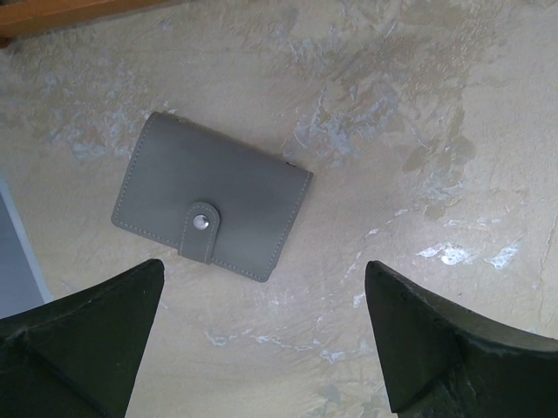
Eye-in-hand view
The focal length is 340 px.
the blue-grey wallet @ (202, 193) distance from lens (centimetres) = 20
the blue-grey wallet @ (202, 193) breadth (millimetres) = 103
